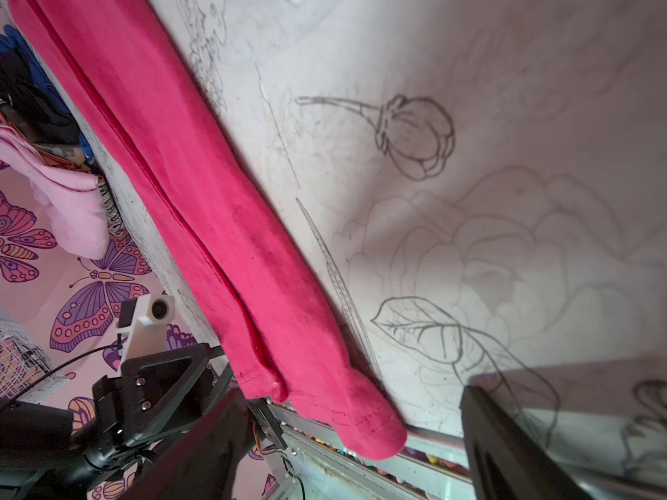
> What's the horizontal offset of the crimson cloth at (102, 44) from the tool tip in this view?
left by 14.9 cm
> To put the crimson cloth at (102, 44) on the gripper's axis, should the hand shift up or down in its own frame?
up
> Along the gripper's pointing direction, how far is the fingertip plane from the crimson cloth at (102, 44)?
around 13.1 cm
